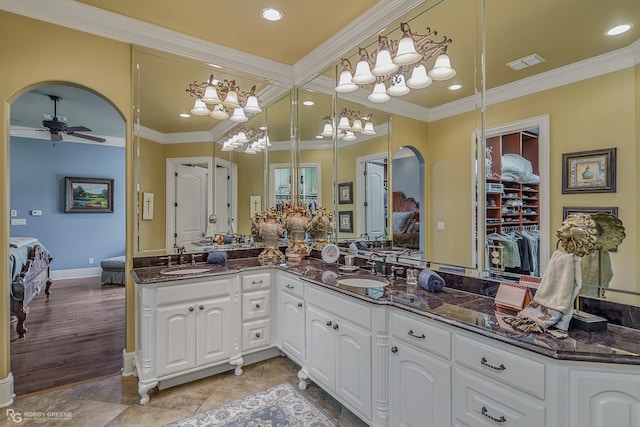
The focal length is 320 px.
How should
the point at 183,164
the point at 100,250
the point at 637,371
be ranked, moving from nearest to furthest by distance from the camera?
the point at 637,371, the point at 183,164, the point at 100,250

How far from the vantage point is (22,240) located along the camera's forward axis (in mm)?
4879

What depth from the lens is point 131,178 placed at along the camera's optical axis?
2748 mm

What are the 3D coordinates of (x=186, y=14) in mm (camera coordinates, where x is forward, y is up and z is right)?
(2561, 1612, -1081)

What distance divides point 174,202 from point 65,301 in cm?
340

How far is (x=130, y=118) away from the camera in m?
2.73

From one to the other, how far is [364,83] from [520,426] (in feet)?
7.72

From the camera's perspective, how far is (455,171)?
2.18 metres

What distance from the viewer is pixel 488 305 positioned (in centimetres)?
167

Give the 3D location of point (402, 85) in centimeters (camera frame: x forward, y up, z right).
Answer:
(244, 99, 64)

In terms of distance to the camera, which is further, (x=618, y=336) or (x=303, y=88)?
(x=303, y=88)

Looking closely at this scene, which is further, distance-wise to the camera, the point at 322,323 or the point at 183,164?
the point at 183,164

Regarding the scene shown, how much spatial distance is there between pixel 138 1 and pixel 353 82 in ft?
5.76

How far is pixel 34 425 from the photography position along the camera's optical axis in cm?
208

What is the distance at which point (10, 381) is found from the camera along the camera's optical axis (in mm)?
2314

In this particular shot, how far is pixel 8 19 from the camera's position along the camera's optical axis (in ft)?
7.45

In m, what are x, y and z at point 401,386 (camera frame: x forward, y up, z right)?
(1.71, -0.94, 0.44)

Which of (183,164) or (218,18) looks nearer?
(218,18)

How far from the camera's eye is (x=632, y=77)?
139 cm

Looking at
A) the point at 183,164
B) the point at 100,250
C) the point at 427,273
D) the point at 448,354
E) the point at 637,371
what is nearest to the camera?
the point at 637,371

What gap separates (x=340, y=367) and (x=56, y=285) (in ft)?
20.9

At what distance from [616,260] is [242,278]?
8.07ft

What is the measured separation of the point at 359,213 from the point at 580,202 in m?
1.80
